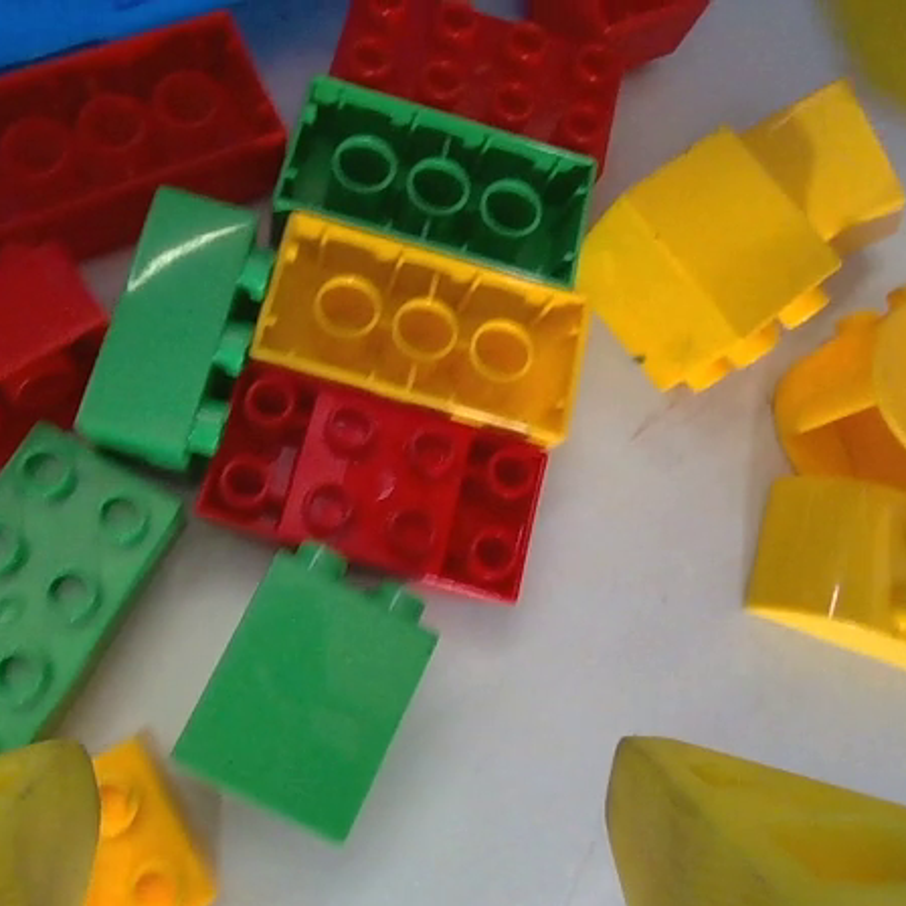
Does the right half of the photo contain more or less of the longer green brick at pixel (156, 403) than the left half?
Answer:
less
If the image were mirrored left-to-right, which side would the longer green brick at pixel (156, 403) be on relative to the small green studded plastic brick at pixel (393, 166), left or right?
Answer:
right
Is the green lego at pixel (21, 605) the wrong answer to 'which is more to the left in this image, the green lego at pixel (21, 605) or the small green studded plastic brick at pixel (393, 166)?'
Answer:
no
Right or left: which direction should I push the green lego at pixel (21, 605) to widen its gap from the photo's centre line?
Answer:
left
